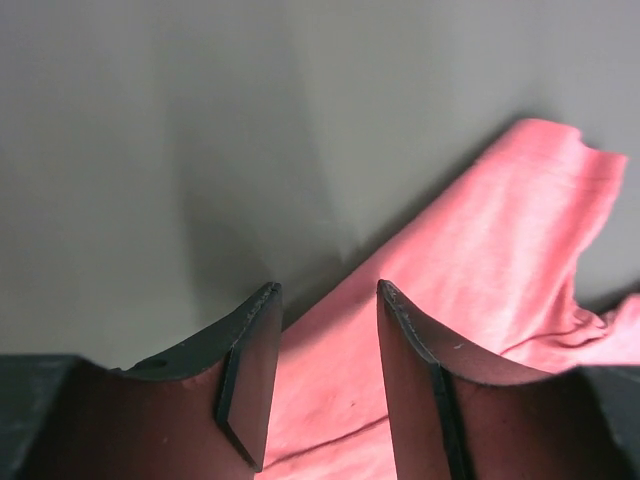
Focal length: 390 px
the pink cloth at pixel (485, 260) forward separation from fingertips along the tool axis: 3 cm
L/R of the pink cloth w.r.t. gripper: right
